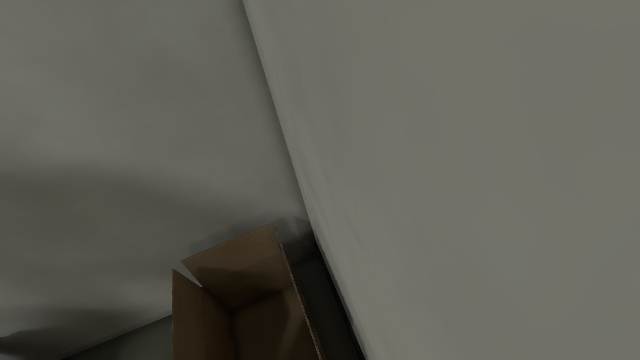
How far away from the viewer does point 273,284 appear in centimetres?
100.8

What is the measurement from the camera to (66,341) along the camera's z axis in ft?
3.095

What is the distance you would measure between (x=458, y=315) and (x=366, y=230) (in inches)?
4.19

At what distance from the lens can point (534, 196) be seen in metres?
0.060

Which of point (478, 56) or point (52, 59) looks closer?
point (478, 56)

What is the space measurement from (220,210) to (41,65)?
0.476 meters

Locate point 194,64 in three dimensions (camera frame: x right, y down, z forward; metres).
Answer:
(-0.246, -0.226, 0.540)

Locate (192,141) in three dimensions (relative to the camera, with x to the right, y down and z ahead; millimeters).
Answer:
(-296, -89, 640)

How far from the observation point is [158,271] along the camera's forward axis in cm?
87.8

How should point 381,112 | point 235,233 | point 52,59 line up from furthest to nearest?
point 235,233 → point 52,59 → point 381,112

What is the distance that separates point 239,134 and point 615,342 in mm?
680

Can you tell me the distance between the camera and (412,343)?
0.207 metres

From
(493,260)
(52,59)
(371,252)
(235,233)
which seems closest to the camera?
(493,260)

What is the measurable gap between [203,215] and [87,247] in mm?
296

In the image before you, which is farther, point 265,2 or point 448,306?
point 265,2

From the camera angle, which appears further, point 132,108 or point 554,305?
point 132,108

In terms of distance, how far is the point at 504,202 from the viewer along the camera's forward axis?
2.72 inches

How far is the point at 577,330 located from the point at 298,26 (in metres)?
0.209

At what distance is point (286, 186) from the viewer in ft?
2.731

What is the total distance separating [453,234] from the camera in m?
0.097

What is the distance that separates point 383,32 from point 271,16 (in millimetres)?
233

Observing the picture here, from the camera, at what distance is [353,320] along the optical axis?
0.689 metres

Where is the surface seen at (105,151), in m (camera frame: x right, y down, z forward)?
(-0.457, -0.061, 0.588)
